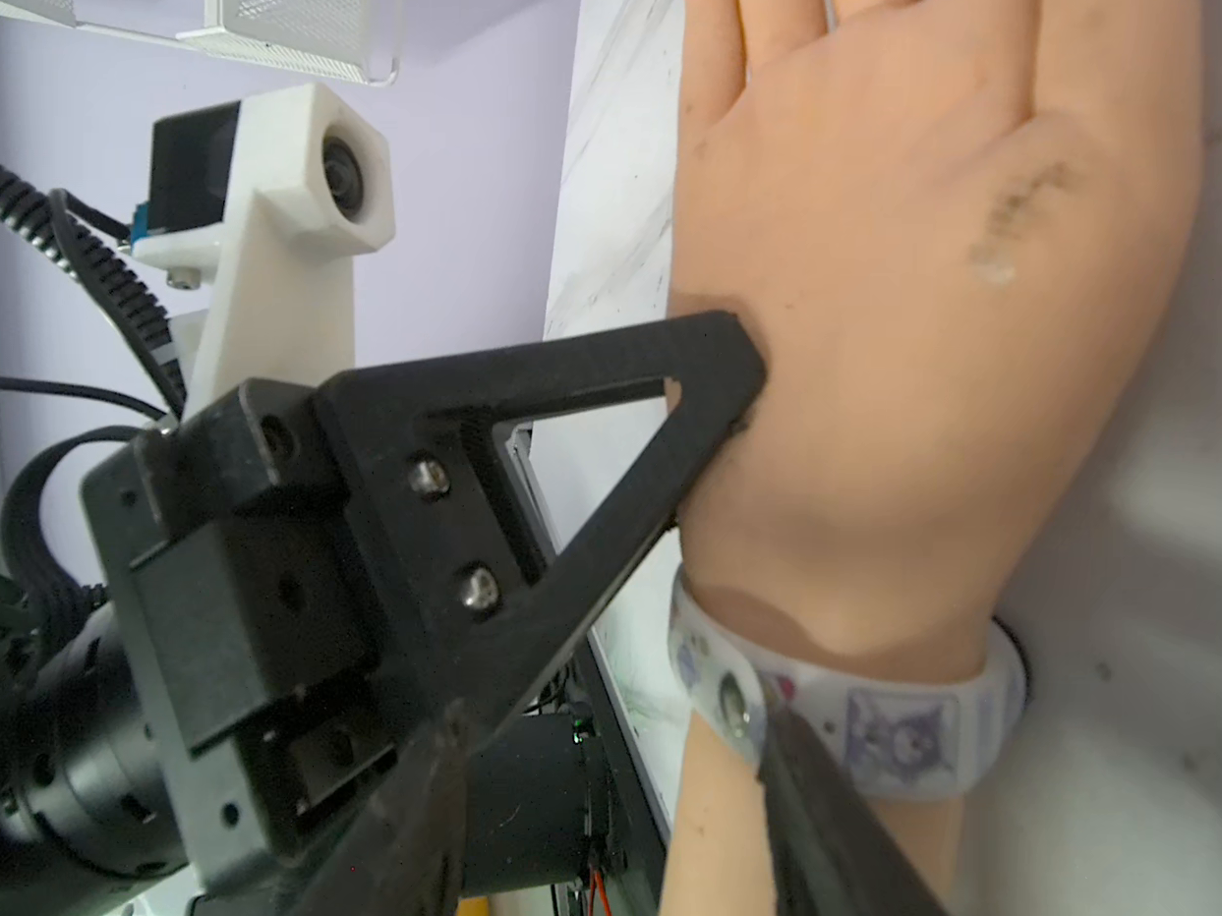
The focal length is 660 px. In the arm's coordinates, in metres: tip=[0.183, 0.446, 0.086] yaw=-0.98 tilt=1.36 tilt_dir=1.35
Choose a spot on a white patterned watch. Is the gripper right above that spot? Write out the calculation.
White patterned watch: pixel (916, 738)
Spot straight below the gripper: (999, 736)
Error right in the image ≈ 0.011 m, ignoring height (the point only appears left of the landing spot because of the viewpoint)
Error up in the image ≈ 0.002 m
Image right, in the arm's axes = (cos(yaw), sin(yaw)) = (cos(-0.98), sin(-0.98)) = (0.557, -0.830)
Image up, in the arm's axes = (-sin(yaw), cos(yaw)) = (0.830, 0.557)
Move = error right × image right + error up × image up = 0.011 × (0.557, -0.830) + 0.002 × (0.830, 0.557) = (0.008, -0.008) m
New position = tip + move = (0.183, 0.446) + (0.008, -0.008) = (0.191, 0.438) m
Distance to move = √(0.008² + (-0.008)²) = 0.011 m
Lined up (within 0.02 m)? 0.011 < 0.02, so yes
